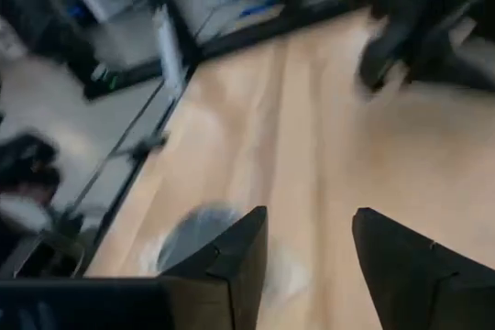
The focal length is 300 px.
My fingers need to get to the wrapped disc at (192, 240). Left or right, up or down, forward or back, by how much each (cm)? left: 8.9 cm / down: 9.7 cm / forward: 12.8 cm
